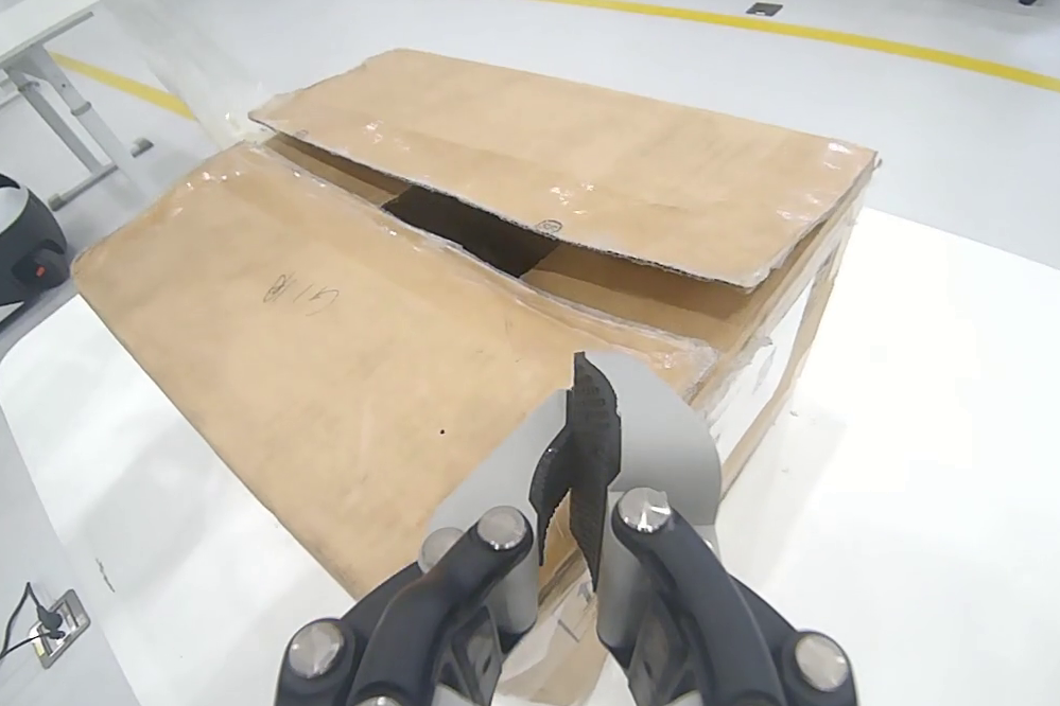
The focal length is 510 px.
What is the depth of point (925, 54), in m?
1.60
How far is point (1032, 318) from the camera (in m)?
0.33
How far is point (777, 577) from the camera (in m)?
0.27
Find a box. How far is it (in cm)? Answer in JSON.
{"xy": [355, 298], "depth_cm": 18.8}
